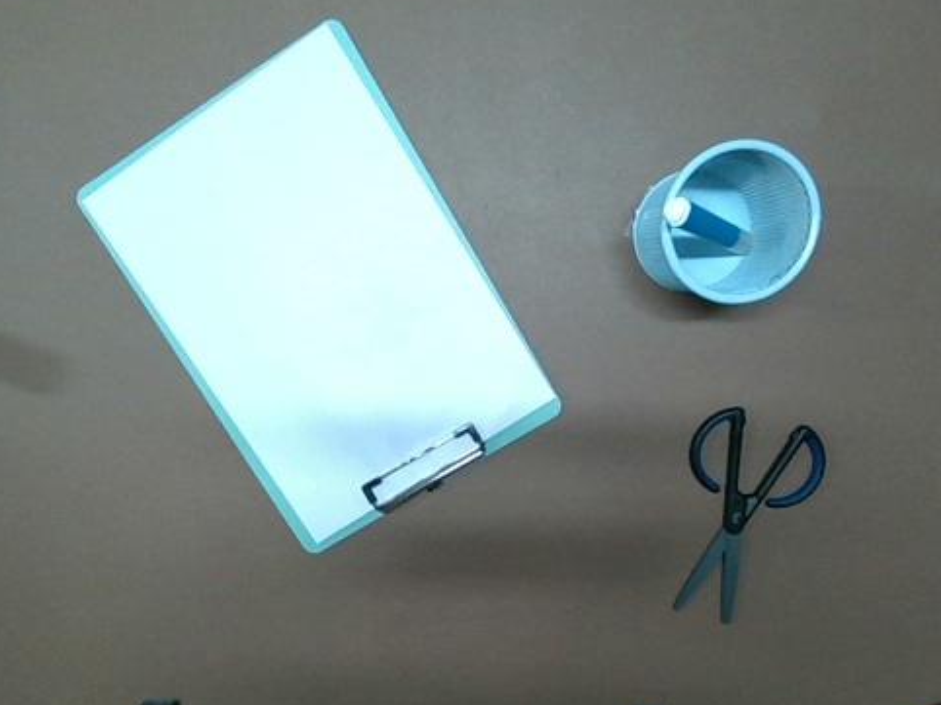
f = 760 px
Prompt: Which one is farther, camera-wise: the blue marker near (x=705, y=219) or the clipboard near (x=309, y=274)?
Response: The clipboard

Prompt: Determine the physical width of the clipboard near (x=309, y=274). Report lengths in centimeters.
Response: 22.0cm

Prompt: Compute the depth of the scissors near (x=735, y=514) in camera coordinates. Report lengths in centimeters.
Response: 55.2cm

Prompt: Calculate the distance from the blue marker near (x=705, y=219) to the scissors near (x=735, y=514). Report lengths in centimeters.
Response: 22.2cm

